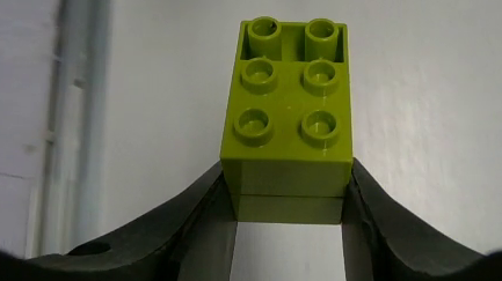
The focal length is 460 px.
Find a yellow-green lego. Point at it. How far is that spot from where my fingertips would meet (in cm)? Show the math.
Where the fingertips would meet: pixel (290, 168), depth: about 14.9 cm
Yellow-green lego: pixel (288, 148), depth: about 10.9 cm
Ahead = object depth - fingertip depth = 10.9 - 14.9 = -4.0 cm
Right of the fingertips: about 0.1 cm
Down from the fingertips: about -0.9 cm
Total distance = sqrt(ahead^2 + right^2 + down^2) = sqrt((-4.0)^2 + 0.1^2 + (-0.9)^2) = 4.1 cm
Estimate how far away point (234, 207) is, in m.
0.131
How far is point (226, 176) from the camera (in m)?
0.116
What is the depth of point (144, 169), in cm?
34.7
